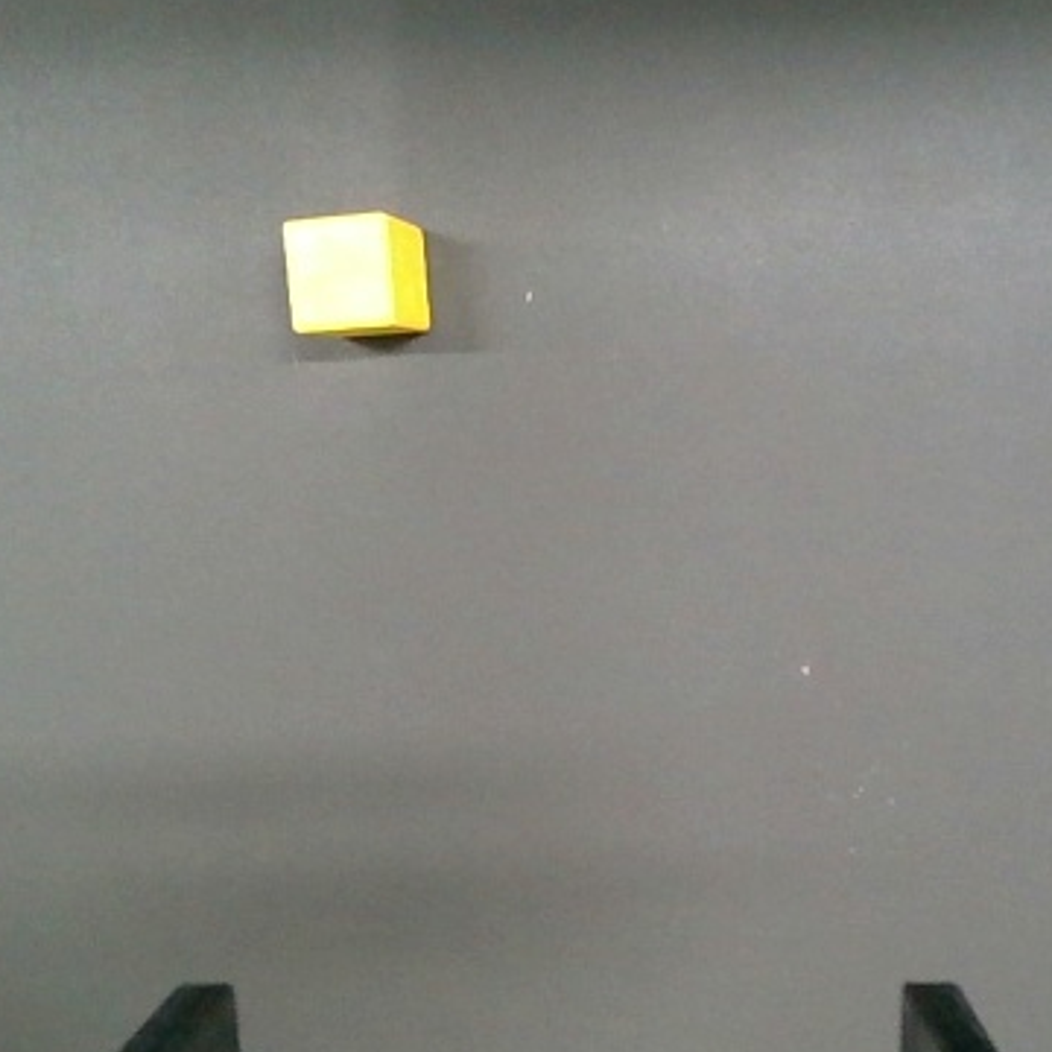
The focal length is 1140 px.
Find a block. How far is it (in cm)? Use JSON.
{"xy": [357, 267], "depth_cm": 50.6}
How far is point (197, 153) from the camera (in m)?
0.548
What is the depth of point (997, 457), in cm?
56.3
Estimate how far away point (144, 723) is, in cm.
60.3
